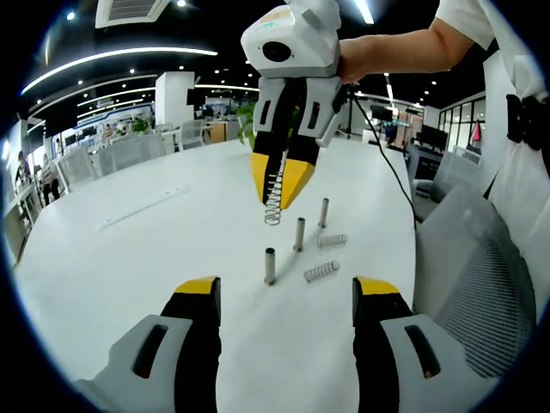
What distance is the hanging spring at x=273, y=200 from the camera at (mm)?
approx. 172 mm
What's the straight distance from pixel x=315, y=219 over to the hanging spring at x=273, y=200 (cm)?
approx. 21.9 cm
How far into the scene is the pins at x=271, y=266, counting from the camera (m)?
approx. 0.206 m
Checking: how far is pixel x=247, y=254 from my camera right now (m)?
approx. 0.274 m
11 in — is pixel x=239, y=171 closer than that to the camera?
no
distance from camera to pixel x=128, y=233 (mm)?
approx. 276 mm
